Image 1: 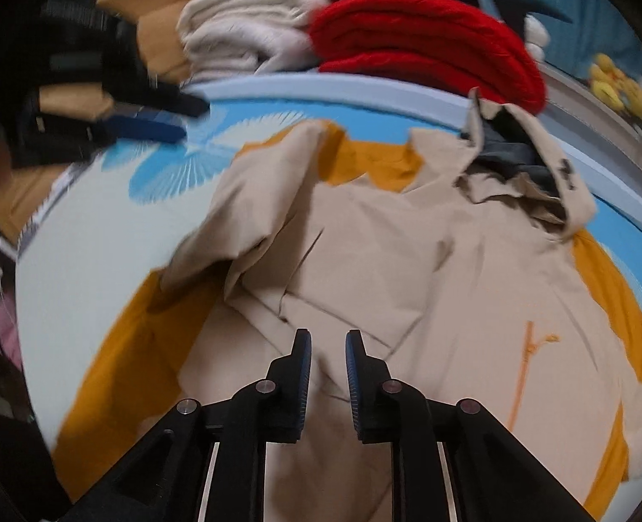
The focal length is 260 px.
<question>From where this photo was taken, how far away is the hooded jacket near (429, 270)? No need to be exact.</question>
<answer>21 cm</answer>
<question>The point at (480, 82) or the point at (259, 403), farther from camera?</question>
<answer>the point at (480, 82)</answer>
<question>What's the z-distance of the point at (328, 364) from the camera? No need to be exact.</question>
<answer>18 cm</answer>
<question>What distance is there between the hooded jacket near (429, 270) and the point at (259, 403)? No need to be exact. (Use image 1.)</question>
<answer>18 cm</answer>
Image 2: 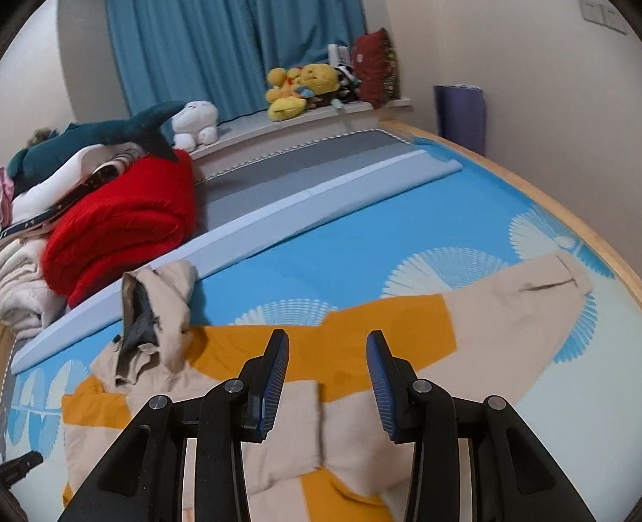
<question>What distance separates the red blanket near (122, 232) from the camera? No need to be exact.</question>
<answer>52 cm</answer>
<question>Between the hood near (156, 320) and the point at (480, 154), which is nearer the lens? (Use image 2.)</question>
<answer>the hood near (156, 320)</answer>
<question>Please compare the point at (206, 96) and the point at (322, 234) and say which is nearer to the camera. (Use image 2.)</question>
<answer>the point at (322, 234)</answer>
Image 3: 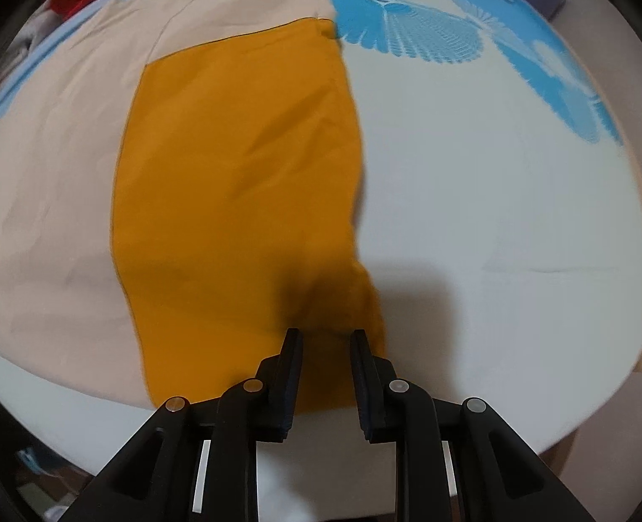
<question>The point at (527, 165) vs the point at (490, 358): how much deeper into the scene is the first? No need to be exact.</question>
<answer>2 cm</answer>
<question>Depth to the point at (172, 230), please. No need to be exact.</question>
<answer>11 cm</answer>
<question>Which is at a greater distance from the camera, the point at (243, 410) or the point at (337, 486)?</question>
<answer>the point at (337, 486)</answer>
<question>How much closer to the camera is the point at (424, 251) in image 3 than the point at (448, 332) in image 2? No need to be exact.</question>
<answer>17 cm</answer>
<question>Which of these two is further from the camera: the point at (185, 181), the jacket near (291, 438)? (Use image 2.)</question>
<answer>the point at (185, 181)</answer>
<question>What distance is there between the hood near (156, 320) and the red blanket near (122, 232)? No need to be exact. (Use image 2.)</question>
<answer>34 cm</answer>
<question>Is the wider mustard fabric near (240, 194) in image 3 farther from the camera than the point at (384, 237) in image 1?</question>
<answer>no</answer>
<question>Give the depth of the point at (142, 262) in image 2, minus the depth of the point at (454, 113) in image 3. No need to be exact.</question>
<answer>43 cm</answer>
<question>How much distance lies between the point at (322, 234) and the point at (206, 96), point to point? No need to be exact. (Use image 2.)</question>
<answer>141 cm</answer>
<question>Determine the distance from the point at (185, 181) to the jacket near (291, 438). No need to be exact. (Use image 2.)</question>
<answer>73 cm</answer>
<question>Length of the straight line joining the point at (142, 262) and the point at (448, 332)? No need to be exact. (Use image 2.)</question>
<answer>72 cm</answer>
